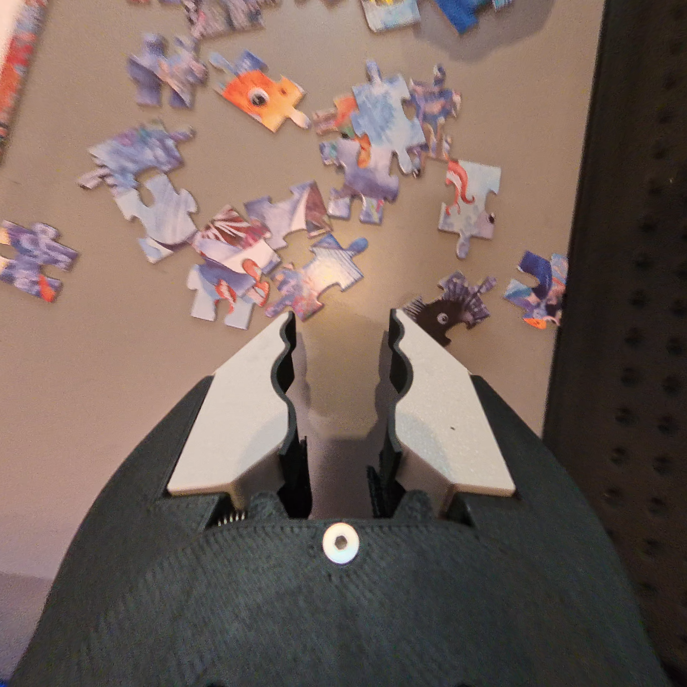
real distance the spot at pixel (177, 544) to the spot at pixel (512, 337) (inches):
7.4
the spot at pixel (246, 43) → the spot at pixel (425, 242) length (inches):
6.8
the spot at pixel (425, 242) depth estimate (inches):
7.1
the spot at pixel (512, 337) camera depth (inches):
7.0
